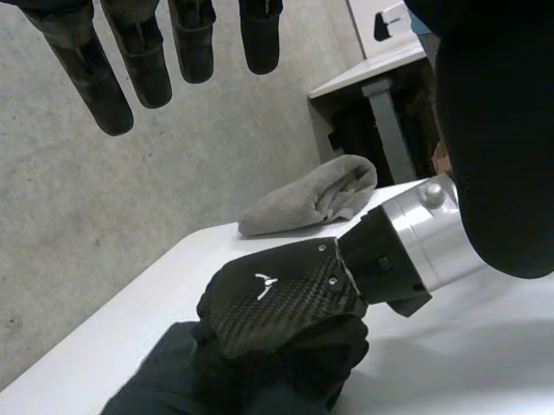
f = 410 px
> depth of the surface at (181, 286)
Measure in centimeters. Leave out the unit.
69.1
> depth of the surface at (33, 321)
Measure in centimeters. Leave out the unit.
65.3
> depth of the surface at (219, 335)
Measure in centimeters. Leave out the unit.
24.8
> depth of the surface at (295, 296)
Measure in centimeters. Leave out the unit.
25.4
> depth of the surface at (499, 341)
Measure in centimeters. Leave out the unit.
32.7
